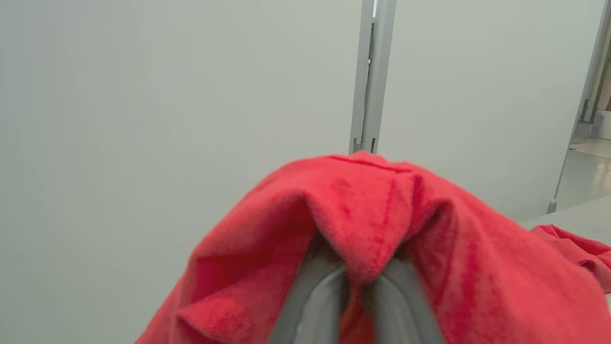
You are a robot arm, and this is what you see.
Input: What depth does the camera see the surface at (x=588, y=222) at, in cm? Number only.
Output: 75.4
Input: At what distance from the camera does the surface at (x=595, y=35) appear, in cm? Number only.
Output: 117.2
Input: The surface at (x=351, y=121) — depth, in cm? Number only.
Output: 77.1
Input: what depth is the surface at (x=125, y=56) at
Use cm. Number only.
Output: 53.7
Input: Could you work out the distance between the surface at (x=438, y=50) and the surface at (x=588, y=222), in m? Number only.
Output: 0.511
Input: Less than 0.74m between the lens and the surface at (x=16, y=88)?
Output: yes
